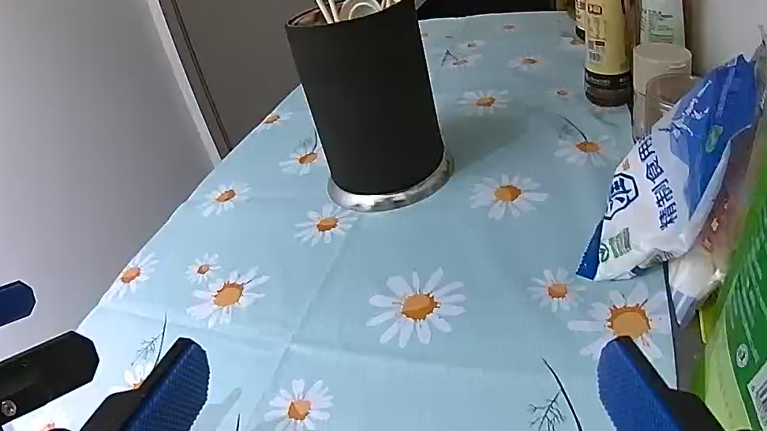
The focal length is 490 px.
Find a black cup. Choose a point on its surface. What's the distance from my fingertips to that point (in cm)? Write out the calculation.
Where the fingertips would meet: pixel (404, 343), depth ≈ 12.9 cm
Black cup: pixel (364, 69), depth ≈ 34.9 cm
Forward = object depth − fingertip depth = 34.9 − 12.9 = 22.0 cm
Right of the fingertips ≈ -2.8 cm
Down from the fingertips ≈ -14.1 cm
Distance = √(forward² + right² + down²) = √(22.0² + (-2.8)² + (-14.1)²) = 26.3 cm
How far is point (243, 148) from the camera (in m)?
0.58
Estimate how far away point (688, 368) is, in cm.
22.7
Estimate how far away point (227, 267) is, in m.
0.39
